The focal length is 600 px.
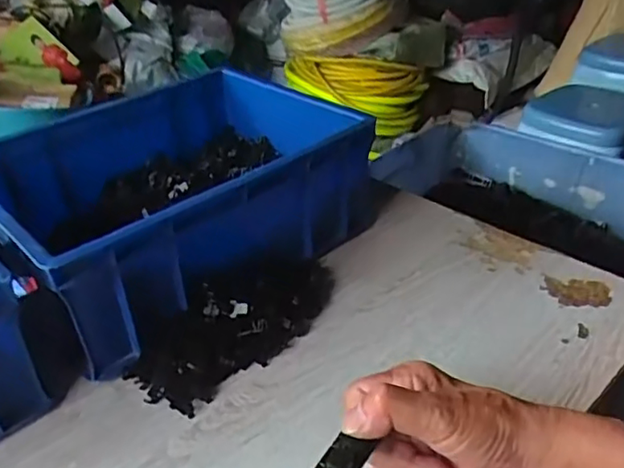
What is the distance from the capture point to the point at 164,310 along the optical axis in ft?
1.659

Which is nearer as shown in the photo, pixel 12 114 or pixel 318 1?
pixel 12 114

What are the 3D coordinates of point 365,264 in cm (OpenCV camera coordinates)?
(5.3, 3.0, 60.3)

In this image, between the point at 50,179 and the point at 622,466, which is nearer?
the point at 622,466

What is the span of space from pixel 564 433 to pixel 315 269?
0.301 metres

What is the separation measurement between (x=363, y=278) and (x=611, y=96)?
1441 mm

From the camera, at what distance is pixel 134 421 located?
45.9 centimetres

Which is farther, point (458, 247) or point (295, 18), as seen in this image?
point (295, 18)

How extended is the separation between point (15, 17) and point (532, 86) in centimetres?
188.7

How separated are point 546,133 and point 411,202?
1040mm

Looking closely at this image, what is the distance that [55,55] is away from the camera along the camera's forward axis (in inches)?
74.07

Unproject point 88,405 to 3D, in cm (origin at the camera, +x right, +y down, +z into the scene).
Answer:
(-17.3, 13.3, 47.0)

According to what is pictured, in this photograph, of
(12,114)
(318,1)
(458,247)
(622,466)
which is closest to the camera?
(622,466)

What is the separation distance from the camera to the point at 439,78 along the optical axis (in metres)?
2.190

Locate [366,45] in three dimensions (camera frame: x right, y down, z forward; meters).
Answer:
(0.179, -0.620, 1.989)

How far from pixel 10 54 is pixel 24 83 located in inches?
15.39

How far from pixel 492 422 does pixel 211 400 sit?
0.226m

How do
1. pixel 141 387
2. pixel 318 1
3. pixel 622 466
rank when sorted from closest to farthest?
1. pixel 622 466
2. pixel 141 387
3. pixel 318 1

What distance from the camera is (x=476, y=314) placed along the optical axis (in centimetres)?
54.0

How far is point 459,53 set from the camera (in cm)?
209.9

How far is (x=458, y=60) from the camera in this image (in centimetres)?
209.2

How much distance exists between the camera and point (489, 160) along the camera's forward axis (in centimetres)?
99.5

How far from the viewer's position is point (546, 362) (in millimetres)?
485
